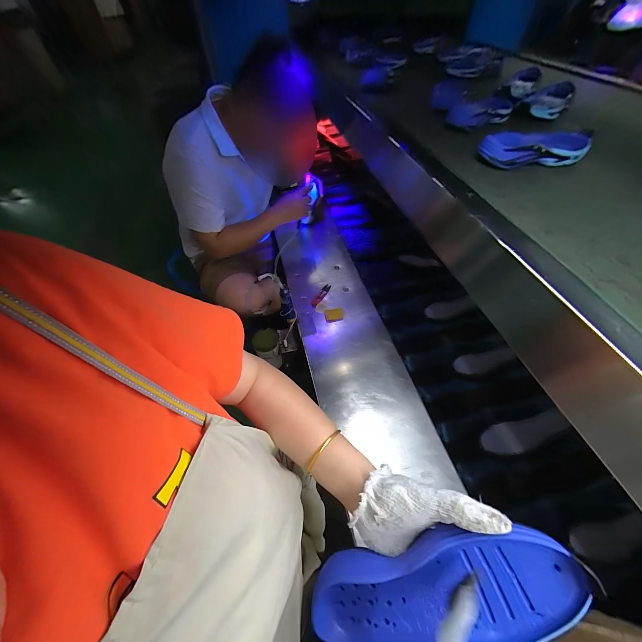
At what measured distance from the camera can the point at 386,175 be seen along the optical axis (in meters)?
1.034

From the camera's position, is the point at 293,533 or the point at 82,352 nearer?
the point at 82,352

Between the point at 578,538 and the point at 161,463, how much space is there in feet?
2.554

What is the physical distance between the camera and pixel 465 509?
22.3cm

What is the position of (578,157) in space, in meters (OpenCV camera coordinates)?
(0.446, -0.283, 0.469)

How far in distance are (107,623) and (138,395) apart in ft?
0.350

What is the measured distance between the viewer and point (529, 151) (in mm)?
441

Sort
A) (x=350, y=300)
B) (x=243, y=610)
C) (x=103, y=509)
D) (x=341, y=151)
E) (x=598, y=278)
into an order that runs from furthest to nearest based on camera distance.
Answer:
(x=341, y=151)
(x=350, y=300)
(x=598, y=278)
(x=243, y=610)
(x=103, y=509)

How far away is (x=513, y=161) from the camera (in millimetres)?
457

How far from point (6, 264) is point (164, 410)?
11.3 cm

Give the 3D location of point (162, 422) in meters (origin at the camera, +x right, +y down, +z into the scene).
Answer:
(-0.104, 0.067, 0.178)

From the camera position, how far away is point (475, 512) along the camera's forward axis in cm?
21.9

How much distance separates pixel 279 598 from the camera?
21.9 cm

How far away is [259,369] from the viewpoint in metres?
0.352

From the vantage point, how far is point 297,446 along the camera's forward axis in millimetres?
310

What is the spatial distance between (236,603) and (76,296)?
22.1 cm

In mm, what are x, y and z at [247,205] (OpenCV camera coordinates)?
(-262, -408, 960)

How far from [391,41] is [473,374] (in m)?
1.235

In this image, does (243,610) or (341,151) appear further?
(341,151)

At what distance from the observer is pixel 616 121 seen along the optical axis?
1.956ft

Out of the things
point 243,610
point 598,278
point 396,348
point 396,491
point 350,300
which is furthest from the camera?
point 350,300

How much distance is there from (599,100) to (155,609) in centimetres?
107.6
